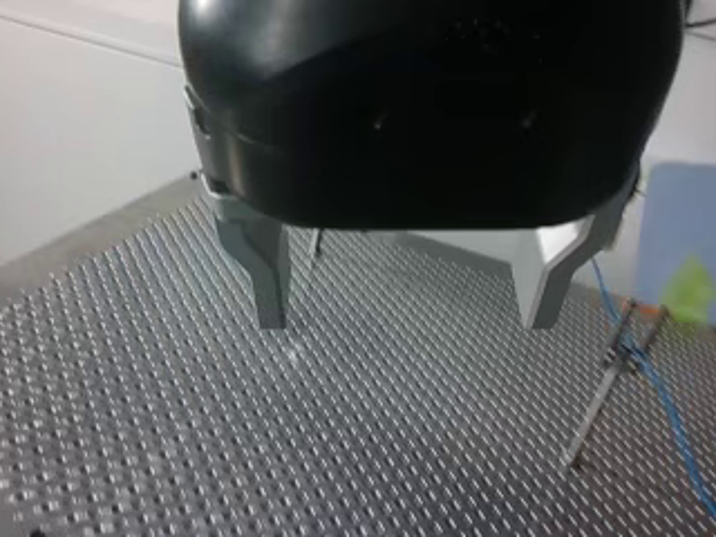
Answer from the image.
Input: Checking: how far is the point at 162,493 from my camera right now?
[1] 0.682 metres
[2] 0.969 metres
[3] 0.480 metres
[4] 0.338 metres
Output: 3
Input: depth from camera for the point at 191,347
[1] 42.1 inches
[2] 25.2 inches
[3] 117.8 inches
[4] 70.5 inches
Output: 2
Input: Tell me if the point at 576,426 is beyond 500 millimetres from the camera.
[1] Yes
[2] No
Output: 1
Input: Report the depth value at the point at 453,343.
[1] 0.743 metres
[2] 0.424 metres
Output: 1
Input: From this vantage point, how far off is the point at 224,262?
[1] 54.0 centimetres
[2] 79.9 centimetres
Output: 2
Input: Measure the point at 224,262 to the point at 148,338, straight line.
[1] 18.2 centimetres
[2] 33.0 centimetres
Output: 1
